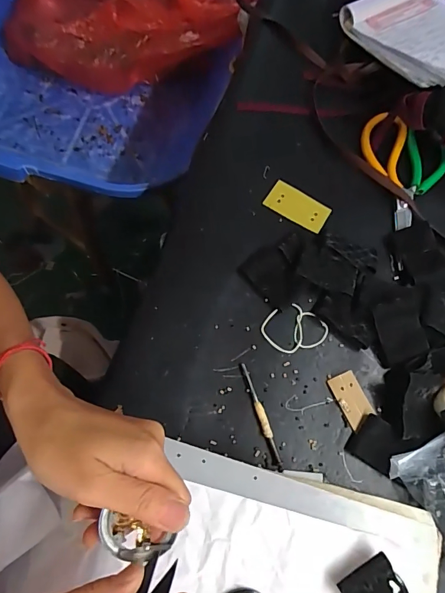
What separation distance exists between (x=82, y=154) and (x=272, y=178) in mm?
456

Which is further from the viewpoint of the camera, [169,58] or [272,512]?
[169,58]

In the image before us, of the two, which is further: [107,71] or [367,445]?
[107,71]

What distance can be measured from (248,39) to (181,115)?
21.1cm

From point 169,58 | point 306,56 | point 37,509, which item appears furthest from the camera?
point 169,58

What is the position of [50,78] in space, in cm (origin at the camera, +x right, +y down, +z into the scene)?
(-33.6, -42.4, 80.5)

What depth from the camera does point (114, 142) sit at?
76.7cm

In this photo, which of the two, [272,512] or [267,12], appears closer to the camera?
[272,512]

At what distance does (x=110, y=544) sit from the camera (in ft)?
0.736

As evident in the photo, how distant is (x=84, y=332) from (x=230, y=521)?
0.333m

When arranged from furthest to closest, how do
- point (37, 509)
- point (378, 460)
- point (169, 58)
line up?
point (169, 58), point (378, 460), point (37, 509)

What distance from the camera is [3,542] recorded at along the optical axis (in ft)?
0.918

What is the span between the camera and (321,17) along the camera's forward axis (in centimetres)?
50.6

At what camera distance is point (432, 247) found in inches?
16.57

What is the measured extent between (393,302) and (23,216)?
1.070 meters

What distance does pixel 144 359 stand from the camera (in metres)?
0.364

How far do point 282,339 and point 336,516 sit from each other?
15.7cm

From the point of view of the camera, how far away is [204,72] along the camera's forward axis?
0.746 metres

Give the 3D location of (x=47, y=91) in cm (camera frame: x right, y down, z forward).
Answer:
(-33.9, -39.4, 79.7)

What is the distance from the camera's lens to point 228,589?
272 millimetres

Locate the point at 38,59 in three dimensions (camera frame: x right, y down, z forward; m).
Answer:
(-0.343, -0.438, 0.768)

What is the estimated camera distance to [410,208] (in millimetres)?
447

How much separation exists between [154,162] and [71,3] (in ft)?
1.062
